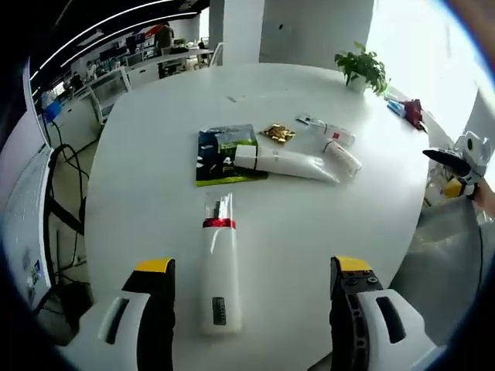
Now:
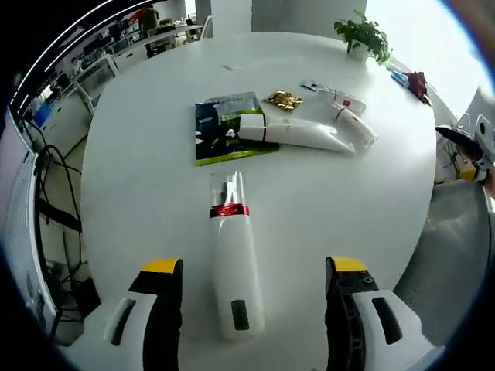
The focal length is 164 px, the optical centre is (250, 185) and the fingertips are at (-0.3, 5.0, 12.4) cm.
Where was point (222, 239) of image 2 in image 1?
[212, 247]
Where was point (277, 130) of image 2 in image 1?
[266, 160]
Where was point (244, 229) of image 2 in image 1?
[230, 239]
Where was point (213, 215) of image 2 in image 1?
[205, 225]
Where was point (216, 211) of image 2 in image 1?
[208, 223]
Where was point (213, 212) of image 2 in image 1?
[206, 223]
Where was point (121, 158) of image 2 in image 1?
[128, 171]
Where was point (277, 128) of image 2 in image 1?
[266, 159]
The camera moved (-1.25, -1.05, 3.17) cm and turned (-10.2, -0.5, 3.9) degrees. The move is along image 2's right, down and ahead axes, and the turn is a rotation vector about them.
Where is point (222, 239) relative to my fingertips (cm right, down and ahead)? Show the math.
In image 1: (212, 247)
Lens distortion: too large to triangulate
Depth by eye ≈ 13.8 cm
Right of the camera ≈ -2.5 cm
Down from the camera ≈ 4.8 cm
From the fingertips = (right, down, depth) - fingertips = (-2.5, 4.8, 13.8) - (-0.3, 5.0, 12.4) = (-2.2, -0.2, 1.4) cm
Between the fingers? maybe
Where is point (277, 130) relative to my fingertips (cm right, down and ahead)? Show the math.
In image 1: (266, 160)
Lens distortion: too large to triangulate
Depth by eye ≈ 21.1 cm
Right of the camera ≈ 3.6 cm
Down from the camera ≈ -7.5 cm
From the fingertips = (right, down, depth) - fingertips = (3.6, -7.5, 21.1) - (-0.3, 5.0, 12.4) = (3.9, -12.5, 8.7) cm
Between the fingers? no
